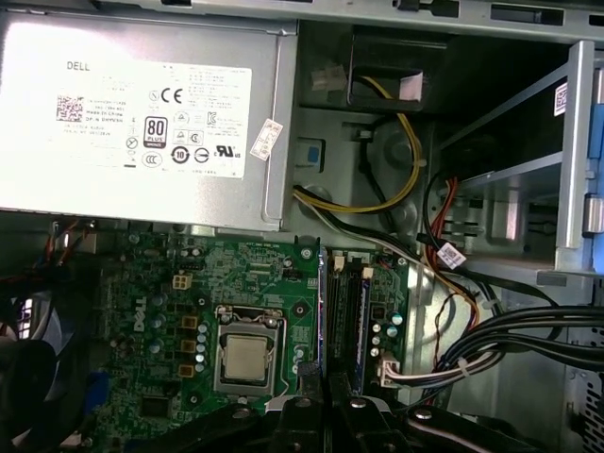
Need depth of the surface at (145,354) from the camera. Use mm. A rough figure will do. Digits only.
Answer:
283
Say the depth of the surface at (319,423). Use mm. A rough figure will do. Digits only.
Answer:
96
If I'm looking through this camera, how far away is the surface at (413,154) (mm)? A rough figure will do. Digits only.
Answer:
241
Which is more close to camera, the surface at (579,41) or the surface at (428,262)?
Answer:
surface at (579,41)
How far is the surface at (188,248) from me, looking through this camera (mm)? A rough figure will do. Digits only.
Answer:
285
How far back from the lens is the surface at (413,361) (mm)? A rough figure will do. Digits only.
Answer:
287
